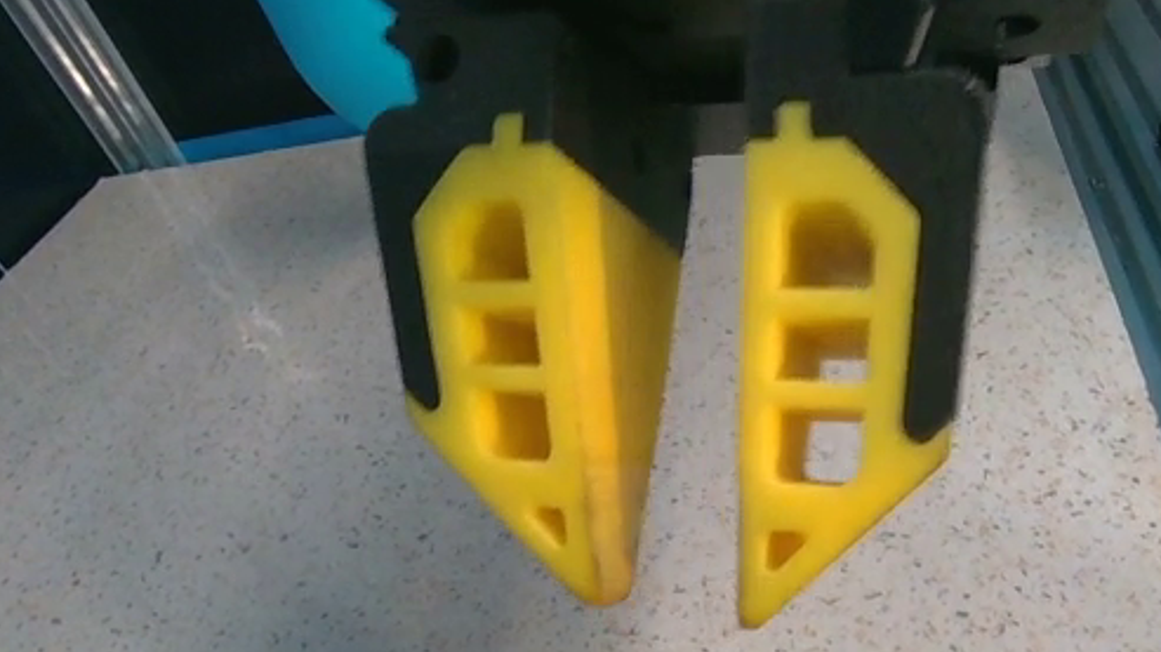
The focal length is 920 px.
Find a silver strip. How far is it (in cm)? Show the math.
Location: (137, 137)
Edge pixels: (27, 40), (85, 0)
Apparent size = sqrt((85 - 27)**2 + (40 - 0)**2) = 70 px
Actual size ~ 5.3 cm
Depth = focal length * actual size / apparent size = 920 * 5.3 / 70 = 69.7 cm
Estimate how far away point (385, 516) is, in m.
0.392
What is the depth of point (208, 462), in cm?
44.5
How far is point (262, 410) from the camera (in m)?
0.465
